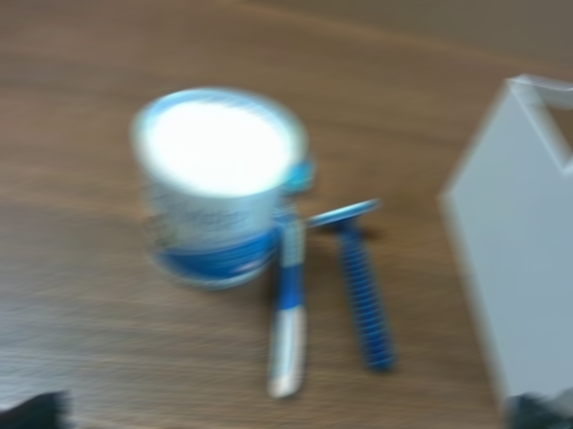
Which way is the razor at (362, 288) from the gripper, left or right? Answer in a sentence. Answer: To line up with the razor at (362, 288), the gripper must shift right.
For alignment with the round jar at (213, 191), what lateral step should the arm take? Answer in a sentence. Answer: Lining my fingers up with the round jar at (213, 191) takes a sideways move of 34 millimeters left.
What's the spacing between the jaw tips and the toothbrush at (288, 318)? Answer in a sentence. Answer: The toothbrush at (288, 318) is located 149 millimeters from the end effector's fingertips.
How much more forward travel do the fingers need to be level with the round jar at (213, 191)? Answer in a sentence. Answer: Only counting the approach direction, the round jar at (213, 191) is forward of the fingertip plane by 126 millimeters.
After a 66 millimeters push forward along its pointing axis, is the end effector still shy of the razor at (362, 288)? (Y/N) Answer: Y
